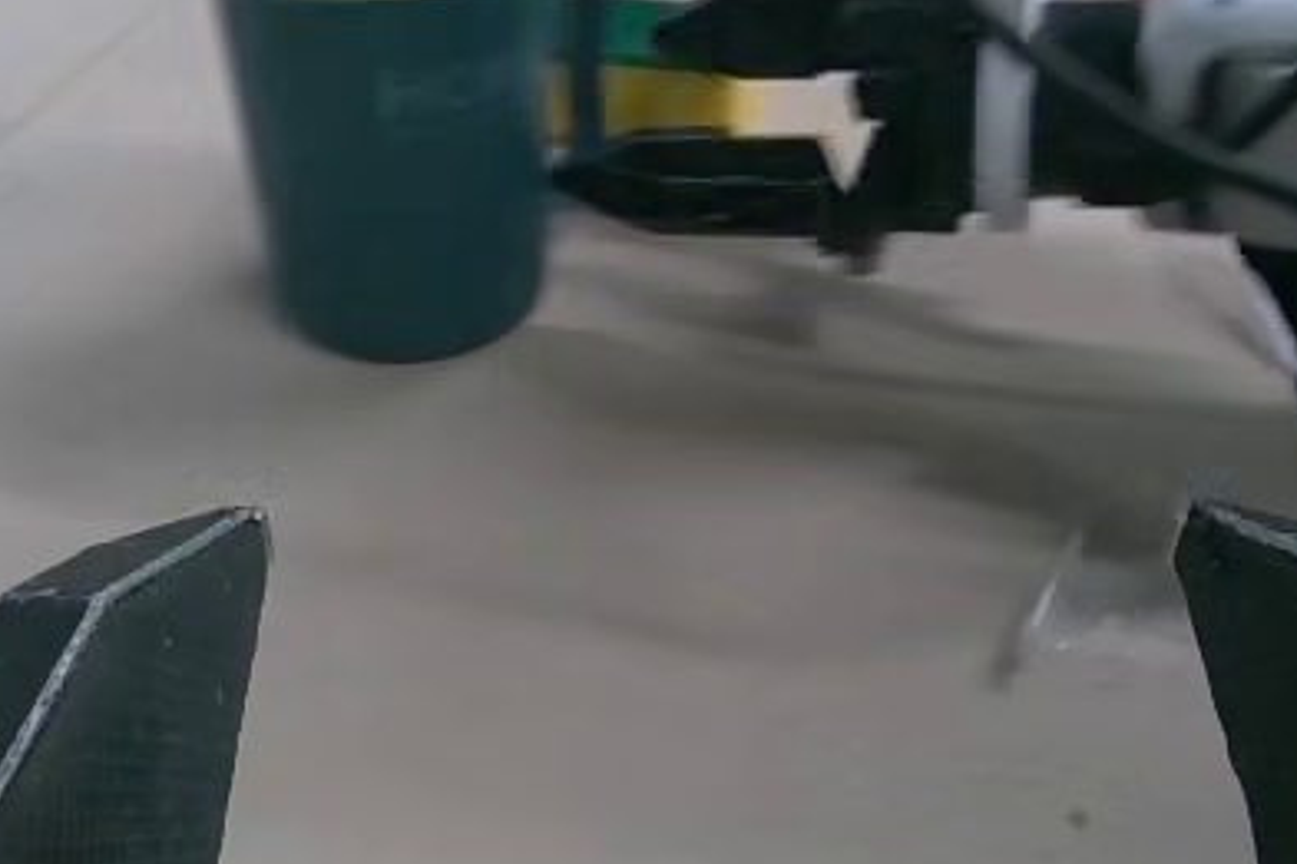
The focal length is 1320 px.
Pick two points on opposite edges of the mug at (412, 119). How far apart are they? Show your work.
Actual size ~ 9.4 cm
Endpoints: (246, 153), (600, 81)
Apparent size = sqrt((600 - 246)**2 + (153 - 81)**2) = 361 px
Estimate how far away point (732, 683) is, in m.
0.252
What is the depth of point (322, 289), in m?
0.324
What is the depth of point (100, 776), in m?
0.071
